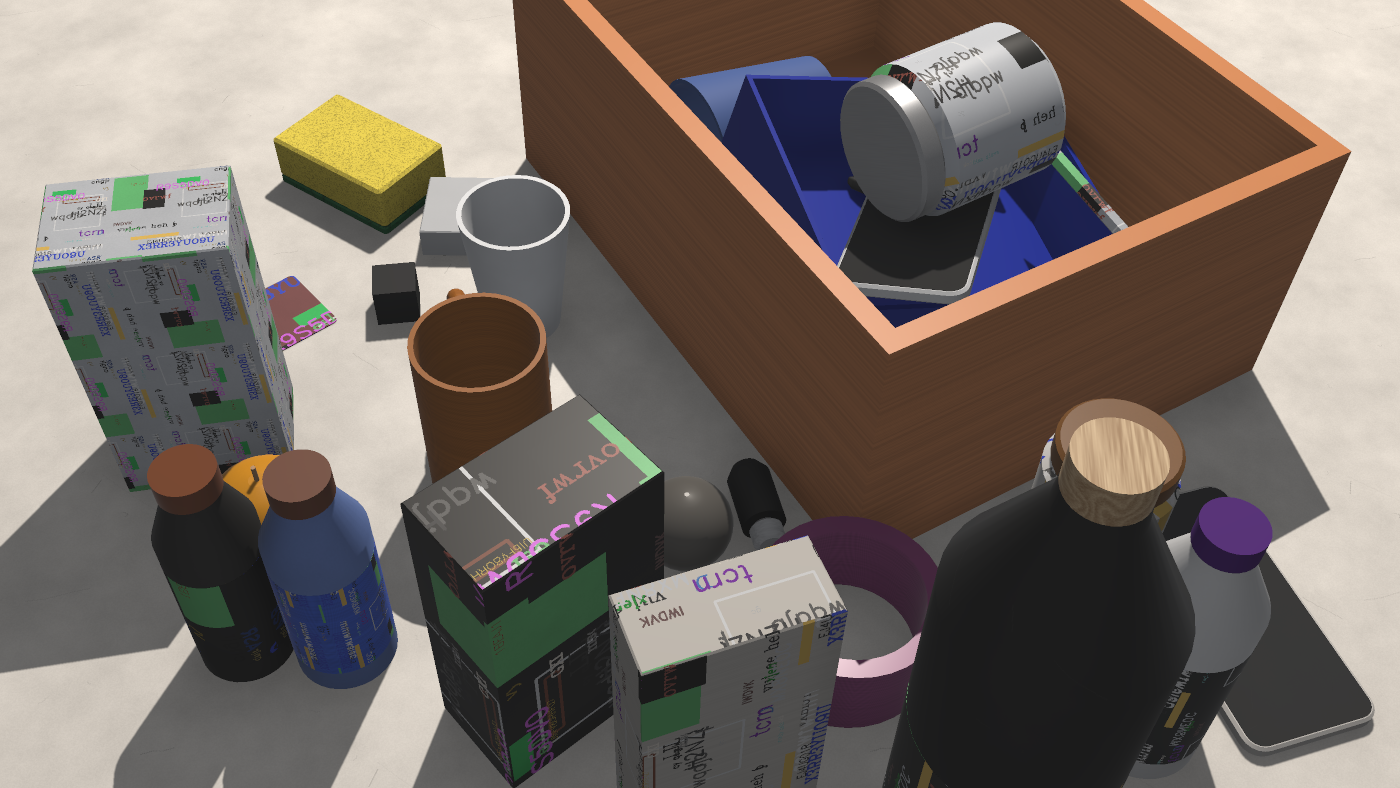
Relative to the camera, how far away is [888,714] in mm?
716

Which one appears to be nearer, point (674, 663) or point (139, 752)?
point (674, 663)

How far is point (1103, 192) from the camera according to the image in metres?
0.928

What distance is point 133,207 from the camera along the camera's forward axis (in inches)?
27.89

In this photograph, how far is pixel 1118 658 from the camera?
0.457 meters

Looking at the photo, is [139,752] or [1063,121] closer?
[139,752]

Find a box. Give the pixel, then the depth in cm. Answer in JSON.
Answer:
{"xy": [165, 316], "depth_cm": 71.5}

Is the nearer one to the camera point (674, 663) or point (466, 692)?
point (674, 663)

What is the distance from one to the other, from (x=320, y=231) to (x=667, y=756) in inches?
19.98

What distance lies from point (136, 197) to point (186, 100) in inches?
14.18

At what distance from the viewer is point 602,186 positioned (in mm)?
896

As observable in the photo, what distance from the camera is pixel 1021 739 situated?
0.482 m

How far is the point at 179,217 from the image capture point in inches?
27.73

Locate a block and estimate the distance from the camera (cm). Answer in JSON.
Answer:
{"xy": [396, 293], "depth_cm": 87.9}

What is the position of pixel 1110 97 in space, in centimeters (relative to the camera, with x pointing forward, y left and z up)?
(88.9, -25.3, 18.3)

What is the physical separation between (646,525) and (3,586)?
0.374 metres

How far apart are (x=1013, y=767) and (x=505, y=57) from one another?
0.747 meters

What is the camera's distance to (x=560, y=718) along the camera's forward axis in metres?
0.680

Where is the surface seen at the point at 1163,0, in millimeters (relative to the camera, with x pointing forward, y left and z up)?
(1157, -372, 316)
